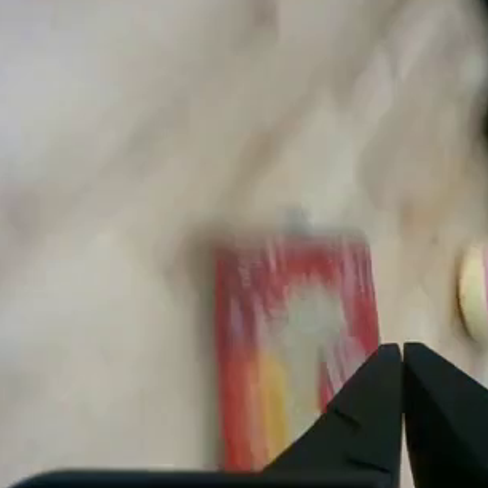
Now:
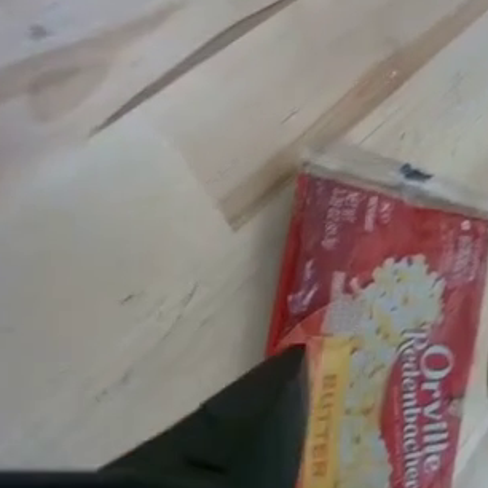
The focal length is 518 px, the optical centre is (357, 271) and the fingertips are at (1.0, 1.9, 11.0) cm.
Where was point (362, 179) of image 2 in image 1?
[260, 243]
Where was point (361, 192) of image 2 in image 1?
[261, 250]
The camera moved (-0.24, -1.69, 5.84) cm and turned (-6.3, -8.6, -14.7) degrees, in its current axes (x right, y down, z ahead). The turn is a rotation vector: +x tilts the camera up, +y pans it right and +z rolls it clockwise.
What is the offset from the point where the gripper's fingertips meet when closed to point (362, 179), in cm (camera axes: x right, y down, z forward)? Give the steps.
Same point in image 1: (260, 243)
Lens distortion: small
With the camera's turn undone = (260, 243) rotated by (6.3, 8.6, 14.7) degrees = (355, 173)
Shift in x = 355 - 362 = -7 px, too small to triangulate
Depth by eye ≈ 18.4 cm
Right of the camera = (x - centre x) × depth / focal length = (362 - 357) × 18.4 / 518 = 0.2 cm
Down from the camera = (y - centre y) × depth / focal length = (179 - 271) × 18.4 / 518 = -3.3 cm
From the fingertips = (right, down, depth) - fingertips = (0.2, -3.3, 18.4) - (1.0, 1.9, 11.0) = (-0.8, -5.2, 7.4) cm
Between the fingers? no
